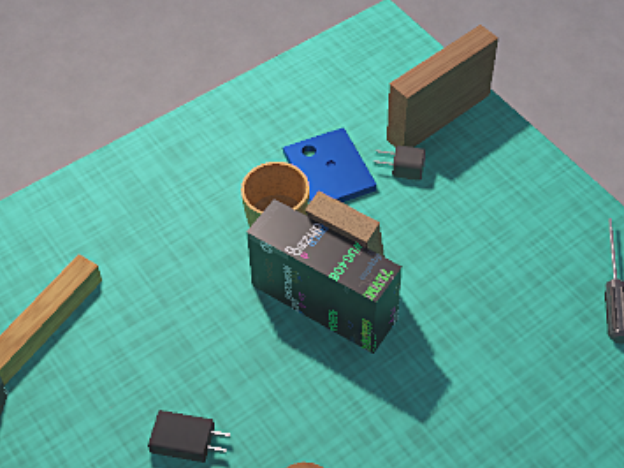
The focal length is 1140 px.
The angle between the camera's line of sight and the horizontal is 55 degrees.
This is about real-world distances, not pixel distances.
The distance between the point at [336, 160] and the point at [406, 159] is 6.7 centimetres.
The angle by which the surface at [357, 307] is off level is 90 degrees.
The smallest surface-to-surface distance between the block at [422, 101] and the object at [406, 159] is 0.6 centimetres.
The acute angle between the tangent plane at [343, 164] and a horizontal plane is 1 degree.
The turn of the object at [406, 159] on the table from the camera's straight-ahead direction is 78 degrees.
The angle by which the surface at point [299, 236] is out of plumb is 90 degrees.
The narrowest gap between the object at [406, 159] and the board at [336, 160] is 0.6 centimetres.
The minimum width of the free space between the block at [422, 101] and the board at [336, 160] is 3.3 centimetres.
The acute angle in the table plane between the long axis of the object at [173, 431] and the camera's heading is 77 degrees.
